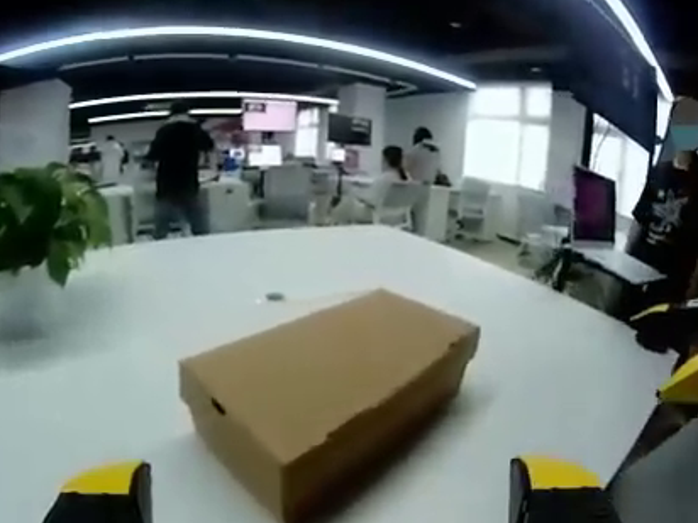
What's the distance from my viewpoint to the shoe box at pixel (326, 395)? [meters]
0.267 m
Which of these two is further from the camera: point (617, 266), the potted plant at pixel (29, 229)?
Point (617, 266)
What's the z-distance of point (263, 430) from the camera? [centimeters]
22.2 cm
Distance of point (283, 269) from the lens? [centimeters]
84.0 cm
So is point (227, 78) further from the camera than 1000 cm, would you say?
Nope
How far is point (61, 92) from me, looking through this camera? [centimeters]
377.7 cm
